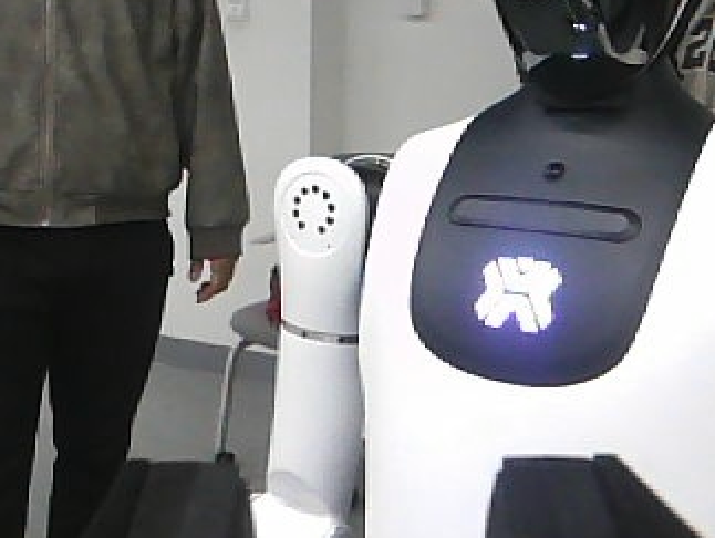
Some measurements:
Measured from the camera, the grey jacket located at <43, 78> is 170 centimetres away.
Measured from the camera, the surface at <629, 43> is 72 centimetres away.
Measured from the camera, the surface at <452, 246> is 73 centimetres away.
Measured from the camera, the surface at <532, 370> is 69 centimetres away.
